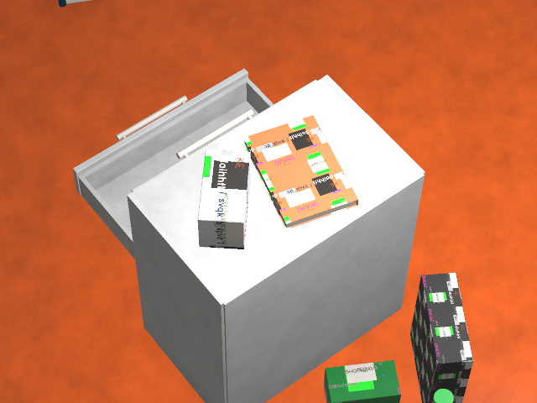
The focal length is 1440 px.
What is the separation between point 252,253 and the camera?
216.9cm

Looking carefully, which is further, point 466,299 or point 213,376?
point 466,299

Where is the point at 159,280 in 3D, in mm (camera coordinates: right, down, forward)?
(-177, 127, 2328)

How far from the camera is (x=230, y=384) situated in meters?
2.341

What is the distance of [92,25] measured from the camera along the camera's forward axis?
9.753 ft

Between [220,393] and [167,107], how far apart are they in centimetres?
53.6

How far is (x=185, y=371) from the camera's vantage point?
2.496 metres

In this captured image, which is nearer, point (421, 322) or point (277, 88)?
point (421, 322)

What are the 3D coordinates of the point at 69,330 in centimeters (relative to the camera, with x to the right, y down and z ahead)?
(-35.7, 23.0, 257.1)

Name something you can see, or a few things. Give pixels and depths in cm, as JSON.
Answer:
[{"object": "book", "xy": [300, 172], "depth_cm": 223.4}]

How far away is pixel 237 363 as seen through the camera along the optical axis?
229.7 centimetres

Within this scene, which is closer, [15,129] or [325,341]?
[325,341]

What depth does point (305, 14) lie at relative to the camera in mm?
2995

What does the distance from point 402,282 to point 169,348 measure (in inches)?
16.66

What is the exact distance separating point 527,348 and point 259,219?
2.092 feet

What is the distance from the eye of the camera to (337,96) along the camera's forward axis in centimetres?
233.9

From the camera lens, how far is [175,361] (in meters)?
2.513

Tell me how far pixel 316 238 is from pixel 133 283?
0.553 m
